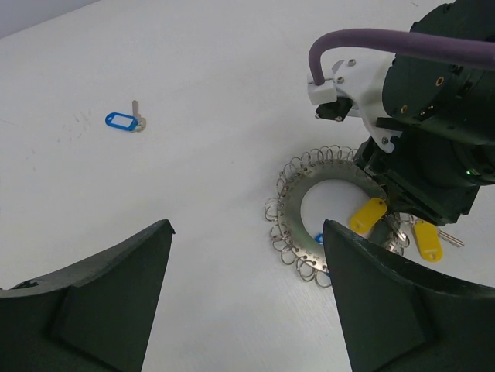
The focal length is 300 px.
Query: Were the blue tag seen at (119, 120) and the yellow tag seen at (361, 222) swapped, would the camera then see the yellow tag seen at (361, 222) to the left or right of the blue tag seen at (119, 120)?
Result: left
Query: Reading the picture as a north-up map, is the blue tag seen at (119, 120) further north than the yellow tag seen at (361, 222)?
Result: yes
Query: Was the camera aimed too far right to have the blue tag seen at (119, 120) centred?
Result: yes
Query: Were the yellow tag seen at (361, 222) moved across to the gripper's other side, would it appear right of the gripper in the image?
Result: no
